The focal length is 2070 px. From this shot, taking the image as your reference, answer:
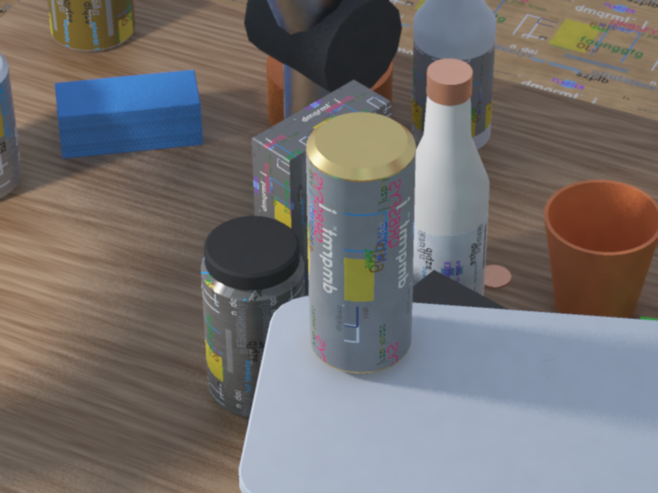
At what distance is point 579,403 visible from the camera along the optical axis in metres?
1.05

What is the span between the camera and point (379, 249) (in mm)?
1009

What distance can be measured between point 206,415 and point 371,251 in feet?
1.53

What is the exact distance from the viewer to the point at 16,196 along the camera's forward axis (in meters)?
1.64

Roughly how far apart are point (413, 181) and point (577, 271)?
0.49m

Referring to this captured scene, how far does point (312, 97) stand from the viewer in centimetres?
154.0

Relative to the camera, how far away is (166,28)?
1.82 meters

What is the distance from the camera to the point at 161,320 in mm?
1523

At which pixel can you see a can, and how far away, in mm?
(360, 241), 1003 mm

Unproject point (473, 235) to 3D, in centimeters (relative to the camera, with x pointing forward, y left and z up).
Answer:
(142.3, -9.9, 0.8)

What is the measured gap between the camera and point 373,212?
99.3cm

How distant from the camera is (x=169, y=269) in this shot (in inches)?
61.71

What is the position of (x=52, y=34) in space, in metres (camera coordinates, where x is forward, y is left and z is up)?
(1.800, 0.241, 0.185)

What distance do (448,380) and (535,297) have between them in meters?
0.49

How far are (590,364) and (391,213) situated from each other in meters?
0.15

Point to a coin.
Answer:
(496, 277)

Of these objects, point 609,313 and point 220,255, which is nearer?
point 220,255

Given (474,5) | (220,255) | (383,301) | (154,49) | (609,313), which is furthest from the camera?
(154,49)
